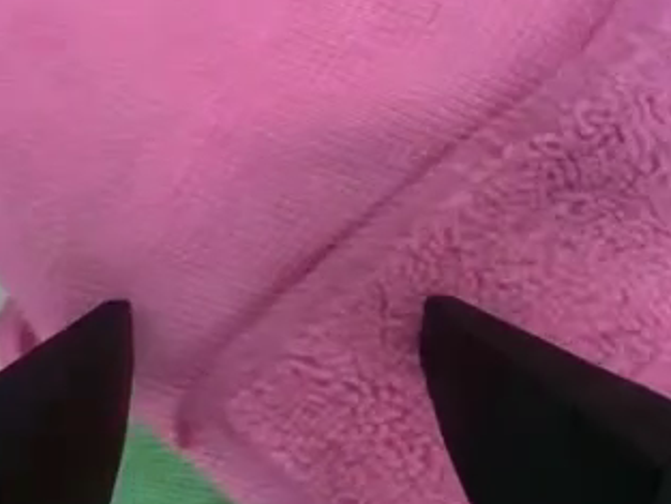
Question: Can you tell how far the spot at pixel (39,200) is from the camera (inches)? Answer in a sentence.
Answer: In camera coordinates, the spot at pixel (39,200) has a depth of 4 inches.

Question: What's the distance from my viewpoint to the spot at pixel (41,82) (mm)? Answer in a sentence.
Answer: Looking through the camera, the spot at pixel (41,82) is about 108 millimetres away.

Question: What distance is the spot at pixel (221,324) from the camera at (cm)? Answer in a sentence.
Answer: The camera is separated from the spot at pixel (221,324) by 12 centimetres.

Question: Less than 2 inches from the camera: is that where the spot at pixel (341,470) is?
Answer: no

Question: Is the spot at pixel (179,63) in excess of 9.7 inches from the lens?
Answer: no

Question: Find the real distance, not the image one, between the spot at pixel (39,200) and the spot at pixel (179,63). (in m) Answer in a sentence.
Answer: A straight line from the spot at pixel (39,200) to the spot at pixel (179,63) would be 0.03 metres long.

